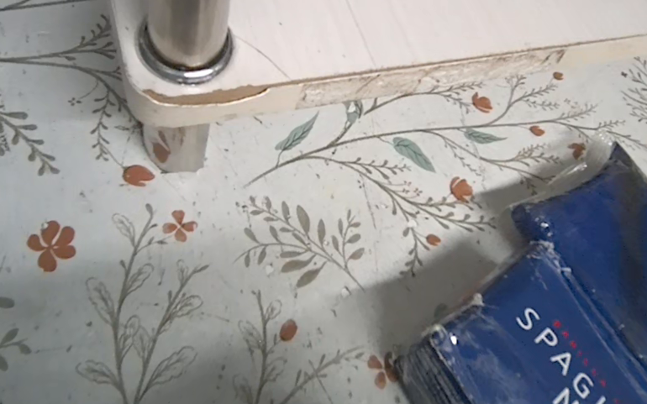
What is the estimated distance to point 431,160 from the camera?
0.27 m

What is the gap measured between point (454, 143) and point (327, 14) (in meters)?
0.10

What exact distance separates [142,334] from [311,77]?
0.10 meters

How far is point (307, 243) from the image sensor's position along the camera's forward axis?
0.23m

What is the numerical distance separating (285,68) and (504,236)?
134 millimetres

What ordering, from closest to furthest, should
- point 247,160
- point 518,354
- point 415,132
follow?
1. point 518,354
2. point 247,160
3. point 415,132

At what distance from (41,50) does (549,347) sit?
225 mm

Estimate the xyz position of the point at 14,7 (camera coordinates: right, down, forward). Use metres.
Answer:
(-0.137, -0.081, 0.238)

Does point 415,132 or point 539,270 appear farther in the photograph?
point 415,132

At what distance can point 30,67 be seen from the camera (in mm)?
229

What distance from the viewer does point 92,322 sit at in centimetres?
19.8

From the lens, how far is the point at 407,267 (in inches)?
9.49

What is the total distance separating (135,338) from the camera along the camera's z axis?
20.0 centimetres

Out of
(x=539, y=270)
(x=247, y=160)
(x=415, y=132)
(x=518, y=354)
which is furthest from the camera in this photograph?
(x=415, y=132)

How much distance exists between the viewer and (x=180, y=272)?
213 millimetres

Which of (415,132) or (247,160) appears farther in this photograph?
(415,132)

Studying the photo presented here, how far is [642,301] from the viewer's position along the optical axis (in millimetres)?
234

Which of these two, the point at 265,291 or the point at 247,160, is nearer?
the point at 265,291

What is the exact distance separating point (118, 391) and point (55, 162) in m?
0.09

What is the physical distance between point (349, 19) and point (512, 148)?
0.407 feet

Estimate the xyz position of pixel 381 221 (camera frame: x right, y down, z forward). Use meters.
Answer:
(0.024, 0.007, 0.247)

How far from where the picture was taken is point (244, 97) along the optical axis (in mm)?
180

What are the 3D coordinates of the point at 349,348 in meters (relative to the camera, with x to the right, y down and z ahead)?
(0.009, 0.050, 0.220)
